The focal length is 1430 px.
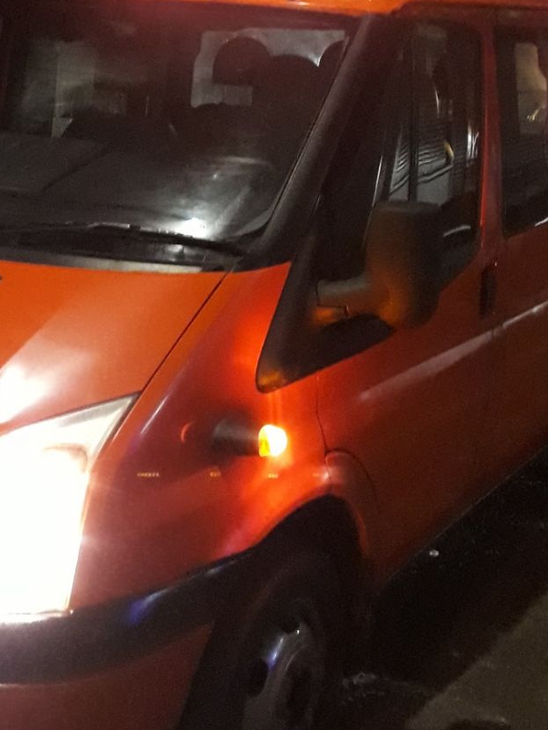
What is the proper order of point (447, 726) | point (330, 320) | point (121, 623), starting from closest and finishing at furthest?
point (121, 623), point (330, 320), point (447, 726)

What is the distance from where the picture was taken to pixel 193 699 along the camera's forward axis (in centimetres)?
325

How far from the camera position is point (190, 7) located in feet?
13.4

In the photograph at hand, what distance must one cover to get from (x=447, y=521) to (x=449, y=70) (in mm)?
1404

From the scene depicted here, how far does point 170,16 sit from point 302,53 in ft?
1.57

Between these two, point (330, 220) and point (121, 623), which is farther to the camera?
point (330, 220)

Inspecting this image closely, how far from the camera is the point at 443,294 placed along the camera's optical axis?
4.12 meters

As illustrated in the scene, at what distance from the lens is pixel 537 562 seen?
18.4ft

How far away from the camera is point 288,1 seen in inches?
155

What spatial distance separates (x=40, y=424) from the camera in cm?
296

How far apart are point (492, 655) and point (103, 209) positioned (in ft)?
6.91

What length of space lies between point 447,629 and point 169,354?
7.27ft

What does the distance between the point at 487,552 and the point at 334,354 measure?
2.31 metres

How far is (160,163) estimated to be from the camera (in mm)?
3806

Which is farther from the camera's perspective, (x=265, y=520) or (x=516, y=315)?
(x=516, y=315)

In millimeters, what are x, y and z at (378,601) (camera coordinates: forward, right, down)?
(5126, 364, 821)

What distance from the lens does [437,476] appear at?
4.34 metres

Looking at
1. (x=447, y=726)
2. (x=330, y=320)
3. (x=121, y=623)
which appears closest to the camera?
(x=121, y=623)

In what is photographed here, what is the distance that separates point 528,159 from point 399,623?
163 cm

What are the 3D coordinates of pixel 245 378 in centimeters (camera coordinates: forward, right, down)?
(325, -6, 3)

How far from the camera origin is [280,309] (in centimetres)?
337

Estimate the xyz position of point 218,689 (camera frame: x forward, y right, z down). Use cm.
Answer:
(329, -12, 72)

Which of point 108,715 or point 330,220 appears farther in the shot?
point 330,220
